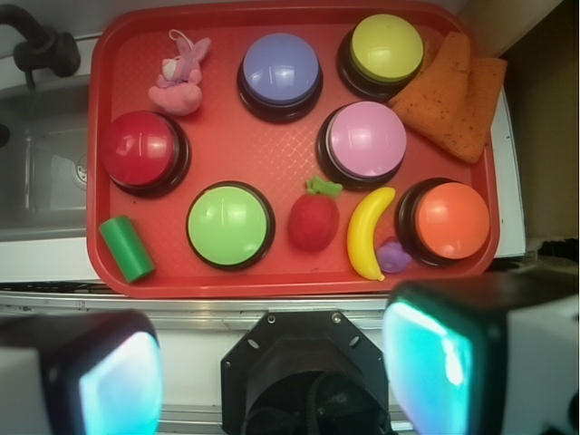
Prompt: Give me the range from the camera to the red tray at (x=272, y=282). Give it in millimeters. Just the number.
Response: 292

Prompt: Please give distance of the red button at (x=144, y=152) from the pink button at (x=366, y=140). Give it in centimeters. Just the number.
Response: 20.9

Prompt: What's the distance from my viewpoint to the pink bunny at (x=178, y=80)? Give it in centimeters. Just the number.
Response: 28.6

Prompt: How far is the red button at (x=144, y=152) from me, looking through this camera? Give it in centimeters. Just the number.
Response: 27.6

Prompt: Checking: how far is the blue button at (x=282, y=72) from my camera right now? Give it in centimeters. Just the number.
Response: 27.5

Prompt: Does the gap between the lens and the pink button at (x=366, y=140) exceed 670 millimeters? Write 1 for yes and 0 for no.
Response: 0

